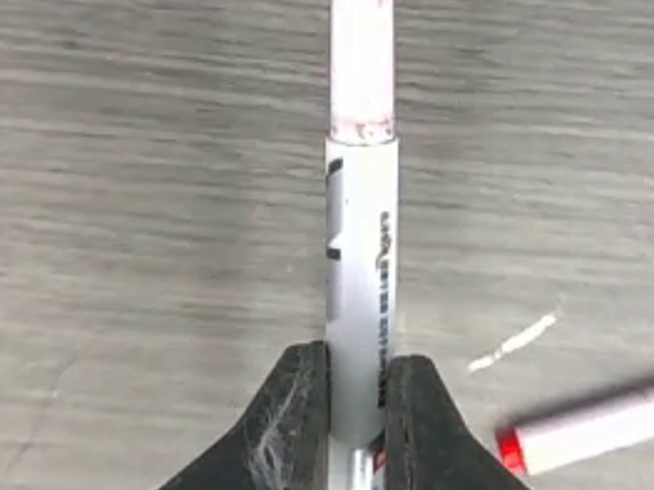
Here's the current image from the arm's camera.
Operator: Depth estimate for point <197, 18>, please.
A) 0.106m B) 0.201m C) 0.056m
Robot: B) 0.201m
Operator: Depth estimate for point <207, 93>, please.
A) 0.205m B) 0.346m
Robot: A) 0.205m
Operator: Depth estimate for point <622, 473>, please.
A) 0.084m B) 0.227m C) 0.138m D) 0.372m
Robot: B) 0.227m
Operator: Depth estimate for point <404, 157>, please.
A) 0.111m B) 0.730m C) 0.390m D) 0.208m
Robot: D) 0.208m
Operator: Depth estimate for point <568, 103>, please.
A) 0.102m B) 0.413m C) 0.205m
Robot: C) 0.205m
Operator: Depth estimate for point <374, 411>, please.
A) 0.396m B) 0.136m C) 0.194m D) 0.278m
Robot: B) 0.136m
